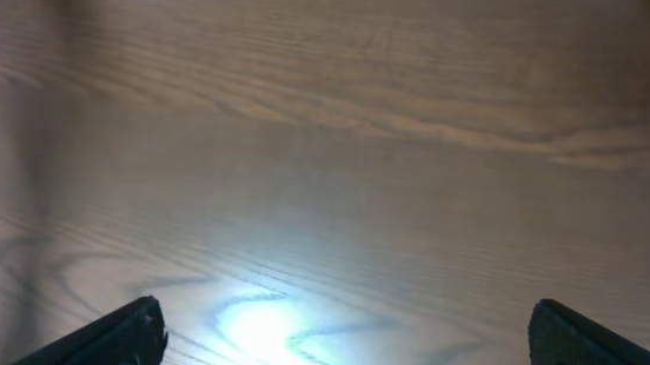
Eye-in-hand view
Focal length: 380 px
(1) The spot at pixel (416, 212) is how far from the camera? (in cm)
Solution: roughly 37.4 centimetres
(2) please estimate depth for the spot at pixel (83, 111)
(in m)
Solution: roughly 0.480 metres
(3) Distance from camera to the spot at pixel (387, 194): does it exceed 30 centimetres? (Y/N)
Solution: Y
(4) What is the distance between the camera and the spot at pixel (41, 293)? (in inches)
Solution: roughly 18.4 inches
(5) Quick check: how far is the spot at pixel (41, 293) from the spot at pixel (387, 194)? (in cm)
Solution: roughly 43.0 centimetres
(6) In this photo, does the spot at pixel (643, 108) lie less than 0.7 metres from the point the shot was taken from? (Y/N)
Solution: Y
